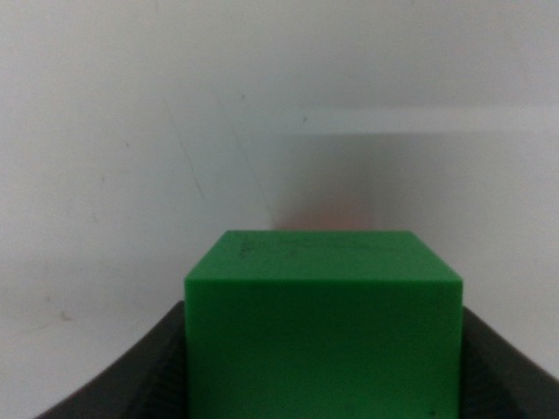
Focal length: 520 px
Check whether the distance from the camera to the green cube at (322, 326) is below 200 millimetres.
Yes
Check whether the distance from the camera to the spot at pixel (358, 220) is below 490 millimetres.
Yes
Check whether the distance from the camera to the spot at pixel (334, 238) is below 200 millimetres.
Yes
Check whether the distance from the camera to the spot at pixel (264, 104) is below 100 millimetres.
No
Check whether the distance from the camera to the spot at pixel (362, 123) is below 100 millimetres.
No
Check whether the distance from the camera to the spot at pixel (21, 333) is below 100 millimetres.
No
